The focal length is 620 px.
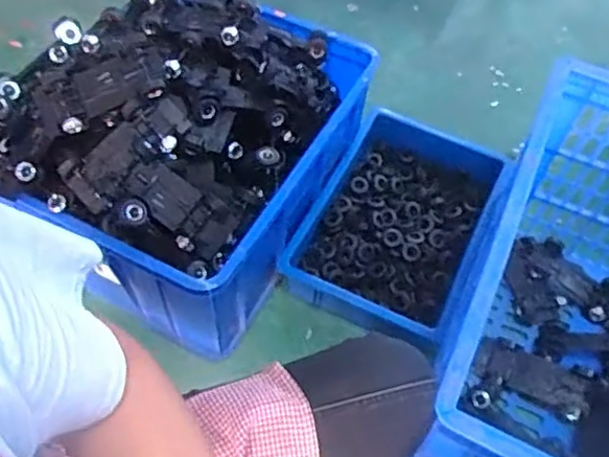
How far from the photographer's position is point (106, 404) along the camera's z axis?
0.363 m

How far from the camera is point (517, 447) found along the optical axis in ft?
2.067

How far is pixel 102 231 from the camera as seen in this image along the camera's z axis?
88.2cm

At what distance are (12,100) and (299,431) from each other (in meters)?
0.645

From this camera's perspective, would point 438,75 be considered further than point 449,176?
Yes

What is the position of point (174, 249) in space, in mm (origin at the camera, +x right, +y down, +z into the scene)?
(-185, 30, 883)

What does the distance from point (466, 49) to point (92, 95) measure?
3.382 ft

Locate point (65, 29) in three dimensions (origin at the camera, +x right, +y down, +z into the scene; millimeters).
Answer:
(-360, -299, 923)

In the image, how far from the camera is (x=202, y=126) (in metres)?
0.899

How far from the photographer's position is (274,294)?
1173mm

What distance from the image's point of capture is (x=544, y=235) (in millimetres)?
1189

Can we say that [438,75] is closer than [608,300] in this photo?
No

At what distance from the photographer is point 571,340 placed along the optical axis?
43.70 inches

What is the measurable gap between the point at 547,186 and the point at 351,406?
0.689m

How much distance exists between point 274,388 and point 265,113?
18.55 inches

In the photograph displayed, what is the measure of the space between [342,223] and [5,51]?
2.957 feet

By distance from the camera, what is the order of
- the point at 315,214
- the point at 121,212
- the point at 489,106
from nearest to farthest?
1. the point at 121,212
2. the point at 315,214
3. the point at 489,106

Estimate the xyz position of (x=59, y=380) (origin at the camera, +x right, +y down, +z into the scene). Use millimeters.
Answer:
(-122, 75, 308)

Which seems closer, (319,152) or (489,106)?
(319,152)

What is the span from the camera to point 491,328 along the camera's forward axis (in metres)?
1.126

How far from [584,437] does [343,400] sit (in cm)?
60.0

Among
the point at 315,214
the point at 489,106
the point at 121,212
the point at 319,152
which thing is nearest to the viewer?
the point at 121,212

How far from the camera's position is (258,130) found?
3.662 ft
